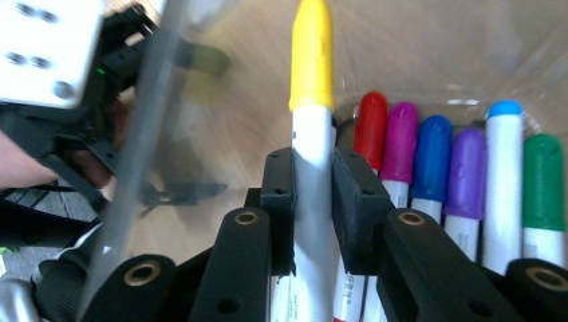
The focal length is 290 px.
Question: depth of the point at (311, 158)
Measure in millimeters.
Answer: Around 104 mm.

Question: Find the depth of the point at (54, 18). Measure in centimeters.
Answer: About 11.9 cm.

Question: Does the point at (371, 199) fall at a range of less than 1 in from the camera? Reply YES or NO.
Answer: NO.

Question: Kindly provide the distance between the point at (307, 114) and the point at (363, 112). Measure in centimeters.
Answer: About 7.2 cm.

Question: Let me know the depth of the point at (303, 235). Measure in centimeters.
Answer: The point at (303, 235) sits about 9.5 cm away.

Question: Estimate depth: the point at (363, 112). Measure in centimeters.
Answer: 16.9 cm, roughly.

